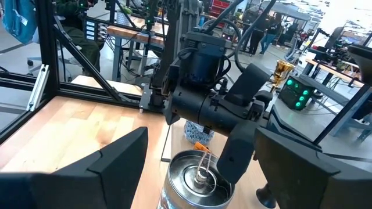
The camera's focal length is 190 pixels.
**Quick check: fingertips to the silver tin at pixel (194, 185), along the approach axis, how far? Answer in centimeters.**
5.1 centimeters

